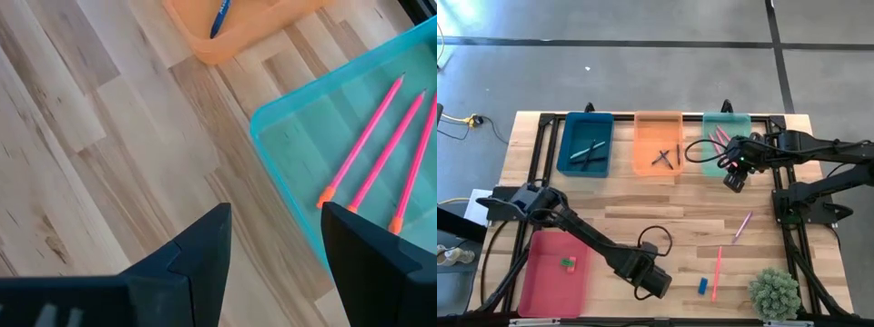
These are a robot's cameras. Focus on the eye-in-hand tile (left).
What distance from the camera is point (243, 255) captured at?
30.0cm

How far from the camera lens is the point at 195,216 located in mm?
305

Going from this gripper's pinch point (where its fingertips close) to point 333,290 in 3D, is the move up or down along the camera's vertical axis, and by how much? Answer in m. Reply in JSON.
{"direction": "down", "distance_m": 0.115}

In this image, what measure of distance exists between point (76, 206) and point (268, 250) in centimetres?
19.8

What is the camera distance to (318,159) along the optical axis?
0.31m

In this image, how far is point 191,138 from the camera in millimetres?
314

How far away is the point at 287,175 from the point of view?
0.31 meters

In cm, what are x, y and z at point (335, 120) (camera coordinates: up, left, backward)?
(4.8, -12.9, -31.2)

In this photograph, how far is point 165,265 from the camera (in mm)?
64

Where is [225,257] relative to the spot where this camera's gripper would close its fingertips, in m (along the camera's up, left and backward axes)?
(-0.010, 0.021, 0.017)

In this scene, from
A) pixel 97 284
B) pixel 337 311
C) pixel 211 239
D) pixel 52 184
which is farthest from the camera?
pixel 52 184

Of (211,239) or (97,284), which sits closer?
(97,284)

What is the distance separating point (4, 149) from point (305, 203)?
1.011 ft

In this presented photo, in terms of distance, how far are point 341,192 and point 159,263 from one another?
0.916 ft

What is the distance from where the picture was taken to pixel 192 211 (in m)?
0.31

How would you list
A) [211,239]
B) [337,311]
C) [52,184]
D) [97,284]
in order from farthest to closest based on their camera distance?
[52,184]
[337,311]
[211,239]
[97,284]

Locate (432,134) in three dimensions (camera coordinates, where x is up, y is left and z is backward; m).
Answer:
(0.034, -0.243, -0.307)

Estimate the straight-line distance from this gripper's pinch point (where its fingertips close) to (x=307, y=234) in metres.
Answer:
0.21

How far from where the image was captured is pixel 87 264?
0.30m

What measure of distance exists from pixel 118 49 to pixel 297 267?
0.30 meters

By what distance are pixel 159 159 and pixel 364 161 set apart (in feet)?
0.72

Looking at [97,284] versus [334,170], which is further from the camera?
[334,170]

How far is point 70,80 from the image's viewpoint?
0.32m

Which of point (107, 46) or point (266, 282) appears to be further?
point (107, 46)

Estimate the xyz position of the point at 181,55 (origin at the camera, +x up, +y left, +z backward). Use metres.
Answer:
(0.117, 0.039, -0.325)

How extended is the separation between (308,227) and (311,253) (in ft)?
0.10

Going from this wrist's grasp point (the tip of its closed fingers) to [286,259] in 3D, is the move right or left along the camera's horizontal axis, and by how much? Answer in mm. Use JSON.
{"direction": "right", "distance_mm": 47}
